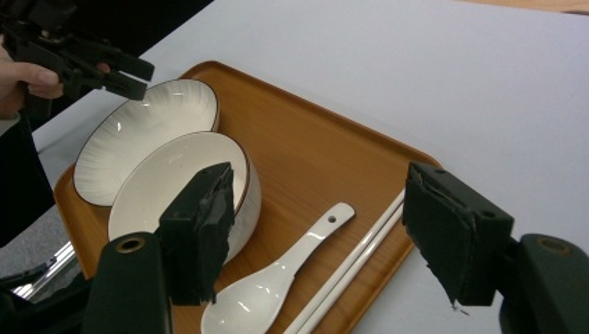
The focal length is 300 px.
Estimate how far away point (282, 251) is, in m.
0.237
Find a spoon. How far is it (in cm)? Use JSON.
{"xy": [243, 311], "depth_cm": 20.6}
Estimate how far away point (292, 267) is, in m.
0.214
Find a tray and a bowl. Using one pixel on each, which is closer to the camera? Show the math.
Tray: pixel (328, 163), depth ≈ 27.3 cm
Bowl: pixel (177, 112), depth ≈ 37.8 cm
Compare the depths: 27.3 < 37.8
Answer: tray
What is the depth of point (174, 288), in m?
0.071
